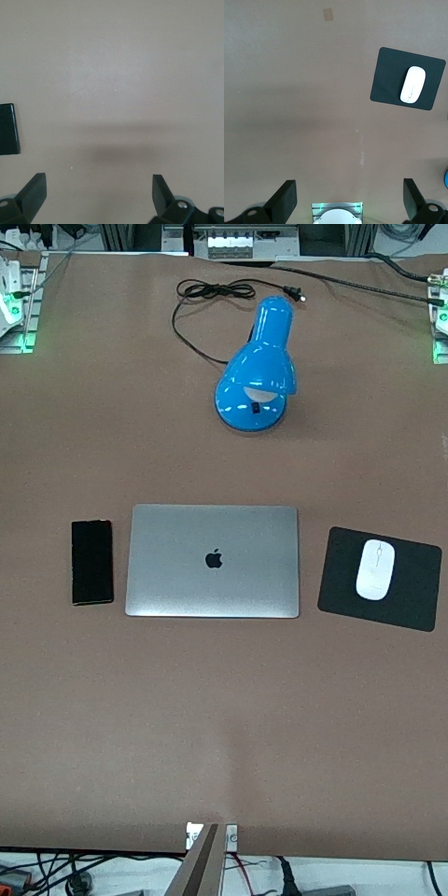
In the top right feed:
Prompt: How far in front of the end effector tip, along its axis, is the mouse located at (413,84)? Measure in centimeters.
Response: 38.8 cm in the pointing direction.

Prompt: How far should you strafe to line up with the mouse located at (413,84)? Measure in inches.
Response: For the mouse located at (413,84): 6.4 in to the right.

